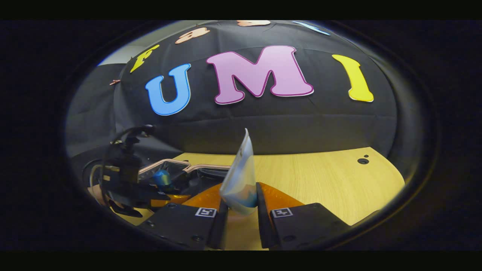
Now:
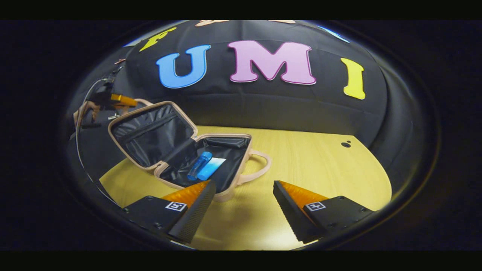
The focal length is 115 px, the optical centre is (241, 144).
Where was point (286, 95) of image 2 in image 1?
[282, 112]
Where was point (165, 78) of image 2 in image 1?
[155, 104]
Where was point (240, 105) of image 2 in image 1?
[233, 131]
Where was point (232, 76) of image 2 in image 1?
[216, 98]
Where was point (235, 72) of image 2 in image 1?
[218, 92]
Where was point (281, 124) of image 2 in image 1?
[283, 147]
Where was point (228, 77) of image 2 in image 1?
[213, 99]
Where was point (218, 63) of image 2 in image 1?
[201, 84]
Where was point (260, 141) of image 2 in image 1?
[260, 169]
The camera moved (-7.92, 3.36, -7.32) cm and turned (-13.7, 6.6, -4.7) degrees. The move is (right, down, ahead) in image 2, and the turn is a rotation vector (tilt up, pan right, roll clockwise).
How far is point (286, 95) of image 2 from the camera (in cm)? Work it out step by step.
Match in image 1: (282, 112)
Lens distortion: too large to triangulate
Depth by eye: about 44.2 cm
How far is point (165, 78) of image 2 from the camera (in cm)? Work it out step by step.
Match in image 1: (155, 104)
Lens distortion: too large to triangulate
Depth by eye: about 40.4 cm
